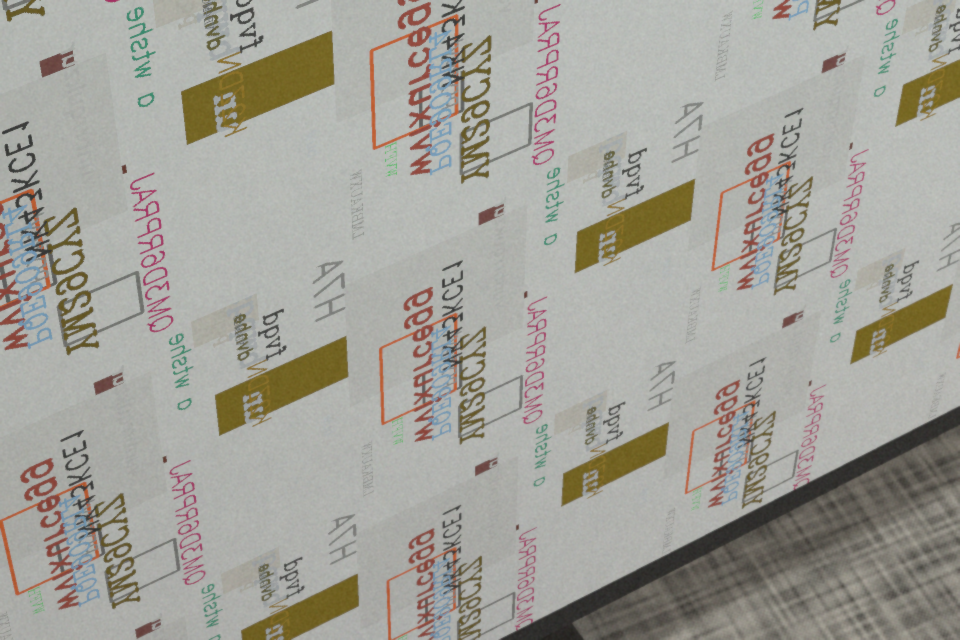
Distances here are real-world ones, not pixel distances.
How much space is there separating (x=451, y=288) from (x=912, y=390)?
0.193 m

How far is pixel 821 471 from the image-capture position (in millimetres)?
702

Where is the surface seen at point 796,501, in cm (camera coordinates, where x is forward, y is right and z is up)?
(70.8, 8.6, -4.9)

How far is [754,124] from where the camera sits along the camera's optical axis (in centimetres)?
57.0

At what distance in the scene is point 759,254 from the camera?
0.608m

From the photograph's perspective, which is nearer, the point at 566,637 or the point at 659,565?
the point at 659,565

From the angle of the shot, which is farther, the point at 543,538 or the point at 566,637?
the point at 566,637

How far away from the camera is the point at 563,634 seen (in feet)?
2.663

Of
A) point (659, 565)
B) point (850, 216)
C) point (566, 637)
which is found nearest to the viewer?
point (850, 216)

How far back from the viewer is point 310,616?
0.612m

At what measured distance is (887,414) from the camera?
0.700 m

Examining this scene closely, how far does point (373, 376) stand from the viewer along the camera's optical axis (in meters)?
0.558

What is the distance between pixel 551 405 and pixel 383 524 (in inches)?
1.88

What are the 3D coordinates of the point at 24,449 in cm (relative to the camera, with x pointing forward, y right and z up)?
(51.1, -8.9, -2.5)

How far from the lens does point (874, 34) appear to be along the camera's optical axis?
571 mm

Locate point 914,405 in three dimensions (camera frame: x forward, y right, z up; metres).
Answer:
(0.705, 0.118, -0.023)

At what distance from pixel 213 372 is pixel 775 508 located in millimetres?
226

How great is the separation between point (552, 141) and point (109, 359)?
0.102 m

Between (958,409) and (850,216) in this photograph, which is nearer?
(850,216)

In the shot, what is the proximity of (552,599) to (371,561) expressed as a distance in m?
0.077

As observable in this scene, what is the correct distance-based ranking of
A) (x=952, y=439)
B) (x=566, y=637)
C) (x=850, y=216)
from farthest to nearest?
(x=952, y=439) > (x=566, y=637) > (x=850, y=216)

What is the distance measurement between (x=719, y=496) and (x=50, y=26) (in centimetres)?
29.4

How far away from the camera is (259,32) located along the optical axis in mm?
465
